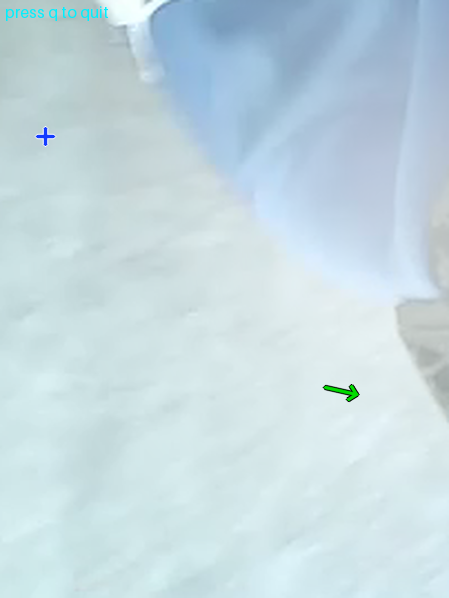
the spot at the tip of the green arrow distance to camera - 337 mm.
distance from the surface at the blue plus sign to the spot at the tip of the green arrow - 132 mm.
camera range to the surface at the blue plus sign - 308 mm.
